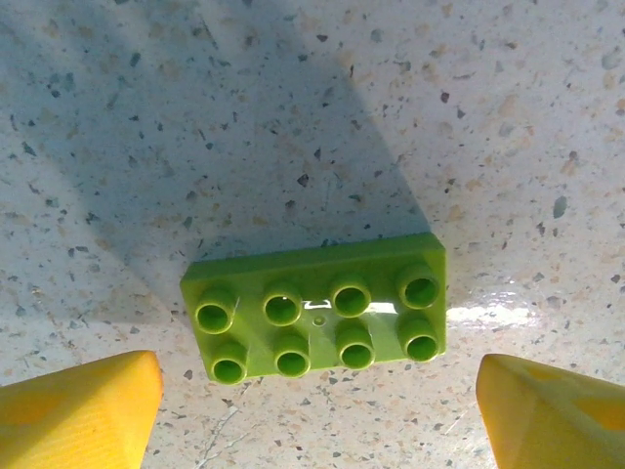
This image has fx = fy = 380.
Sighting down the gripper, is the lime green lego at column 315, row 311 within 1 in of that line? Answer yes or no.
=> Yes
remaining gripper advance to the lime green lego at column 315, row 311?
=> 6 mm
